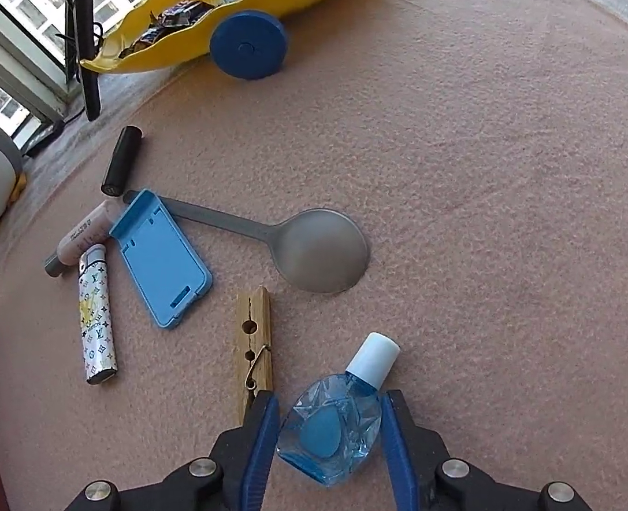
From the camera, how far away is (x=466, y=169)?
14.7cm

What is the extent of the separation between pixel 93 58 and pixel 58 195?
0.454 feet

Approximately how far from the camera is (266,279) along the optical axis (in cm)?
15.4

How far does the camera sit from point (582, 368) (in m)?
0.100

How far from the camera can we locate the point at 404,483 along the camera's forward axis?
7.1cm

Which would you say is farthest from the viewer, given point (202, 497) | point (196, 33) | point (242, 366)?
point (196, 33)

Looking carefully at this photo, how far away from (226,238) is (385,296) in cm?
8.2

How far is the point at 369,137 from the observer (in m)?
0.169

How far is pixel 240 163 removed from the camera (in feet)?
0.615

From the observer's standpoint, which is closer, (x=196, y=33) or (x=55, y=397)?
(x=55, y=397)

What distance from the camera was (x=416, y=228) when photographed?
5.63 inches

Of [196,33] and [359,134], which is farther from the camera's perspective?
[196,33]

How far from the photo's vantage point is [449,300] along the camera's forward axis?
12.7 centimetres

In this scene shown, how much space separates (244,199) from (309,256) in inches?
2.14

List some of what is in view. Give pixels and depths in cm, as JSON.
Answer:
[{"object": "pink tube", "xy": [86, 230], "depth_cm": 18.7}, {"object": "patterned lighter", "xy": [95, 311], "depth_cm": 16.8}, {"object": "blue stand", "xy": [162, 259], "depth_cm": 17.1}, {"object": "black cylinder", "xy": [123, 159], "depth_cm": 21.3}, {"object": "blue bottle", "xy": [332, 430], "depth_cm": 10.8}, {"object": "blue disc", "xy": [248, 44], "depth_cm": 19.4}]

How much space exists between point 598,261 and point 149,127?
28.6 centimetres

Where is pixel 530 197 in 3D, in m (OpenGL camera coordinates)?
(0.092, 0.028, -0.133)

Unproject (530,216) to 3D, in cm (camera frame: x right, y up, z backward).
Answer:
(9.0, 2.0, -13.0)
